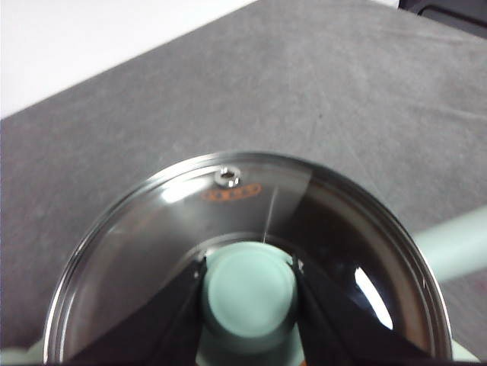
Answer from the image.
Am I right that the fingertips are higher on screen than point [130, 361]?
yes
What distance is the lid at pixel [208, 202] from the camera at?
19.5 centimeters
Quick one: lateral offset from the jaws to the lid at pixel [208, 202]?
left by 2.4 centimeters
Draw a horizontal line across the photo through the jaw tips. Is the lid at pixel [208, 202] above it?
yes
